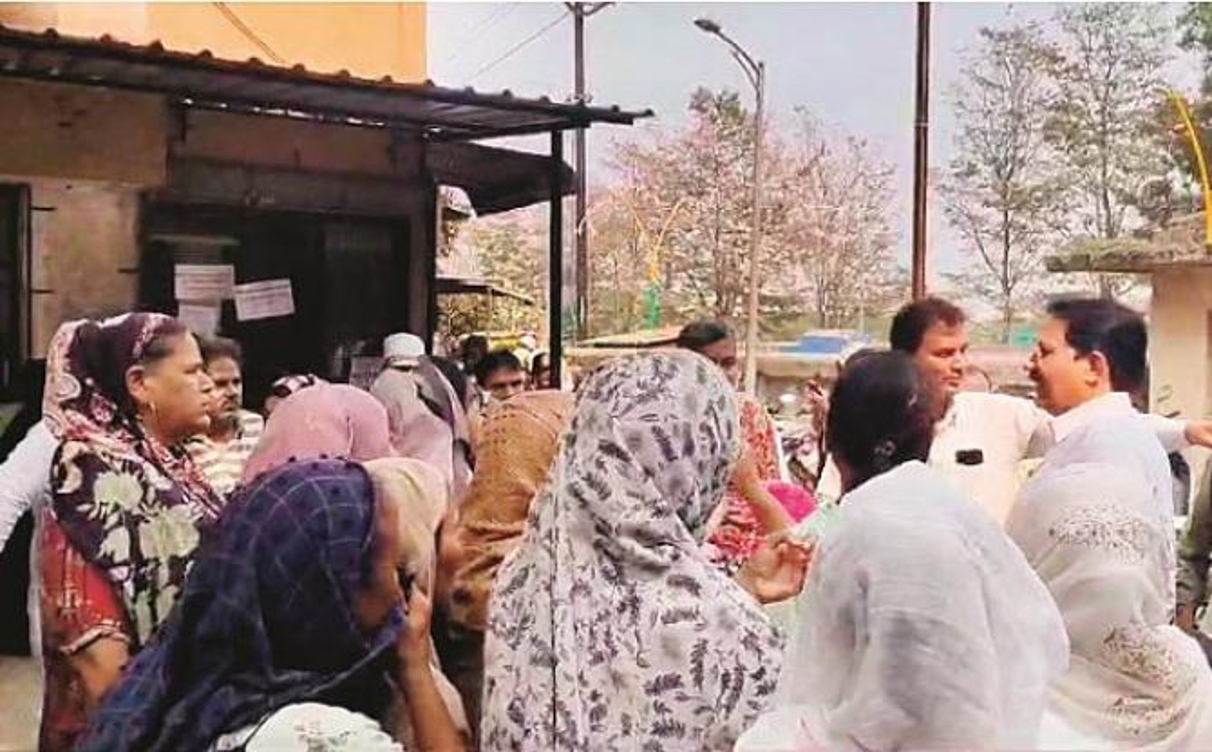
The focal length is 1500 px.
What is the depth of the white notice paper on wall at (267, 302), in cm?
694.5
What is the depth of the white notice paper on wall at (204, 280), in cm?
670.7
